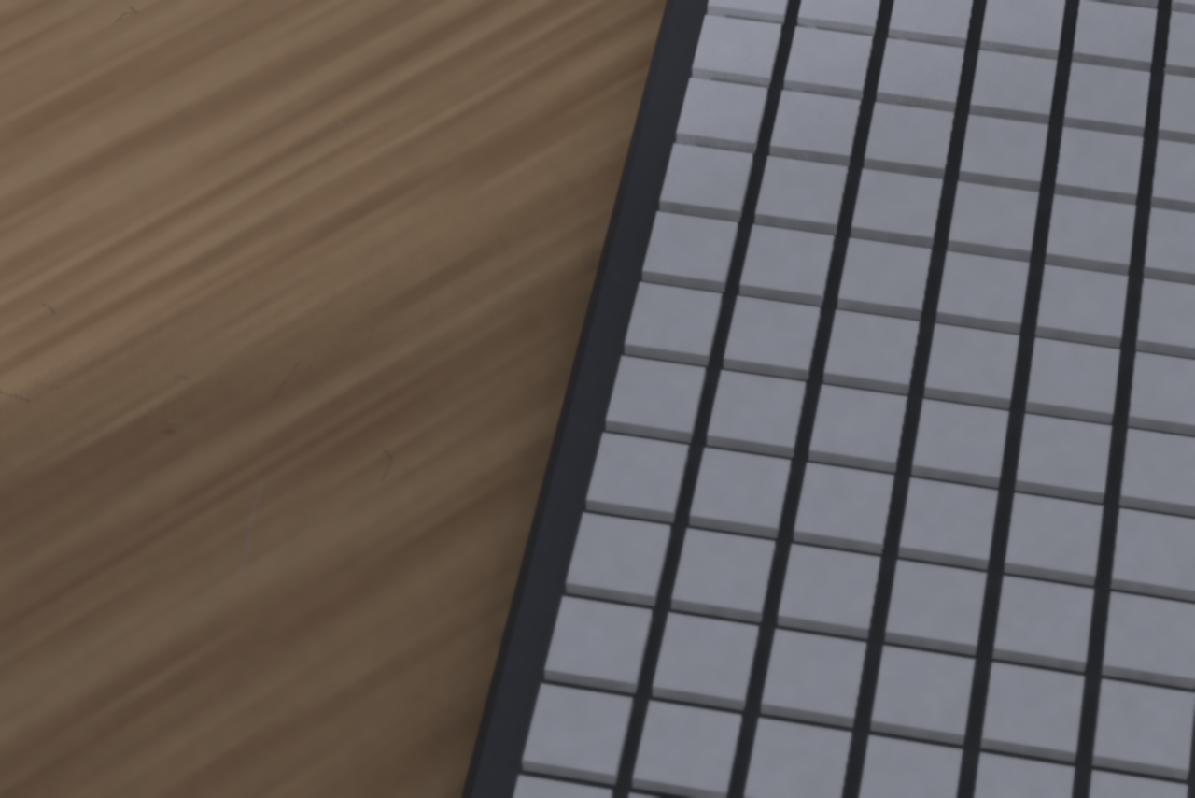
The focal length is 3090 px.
Operator: From this vantage point, how far off is the spot at (678, 558)?
a. 55.5 centimetres
b. 31.0 centimetres
Robot: a
Operator: Given 75 centimetres, is the spot at (1130, 448) nearer the camera than that?
a. No
b. Yes
Robot: b
Operator: From the camera, how far is the spot at (85, 323)?
a. 61.0 centimetres
b. 27.8 centimetres
c. 133.9 centimetres
Robot: a
Operator: What is the distance between the camera and the spot at (1040, 63)?
a. 44.4 centimetres
b. 31.2 centimetres
c. 63.2 centimetres
Robot: c
